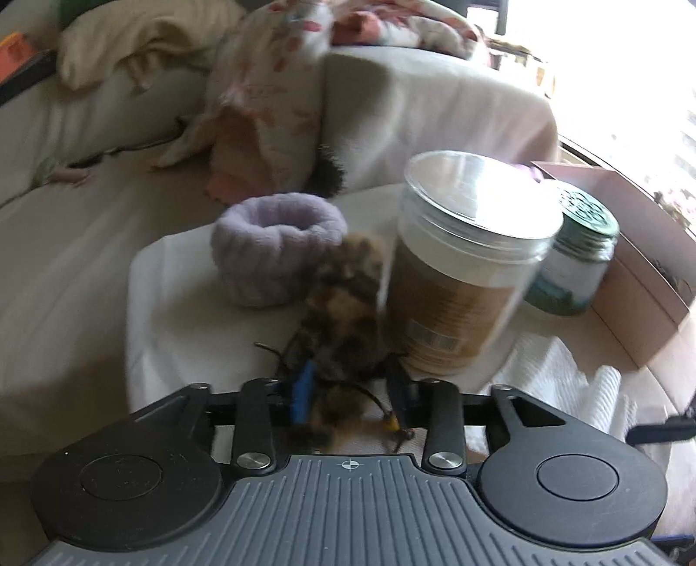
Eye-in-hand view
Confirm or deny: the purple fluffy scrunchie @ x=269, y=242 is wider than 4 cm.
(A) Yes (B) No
A
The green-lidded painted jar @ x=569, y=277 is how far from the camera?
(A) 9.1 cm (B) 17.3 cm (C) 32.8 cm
B
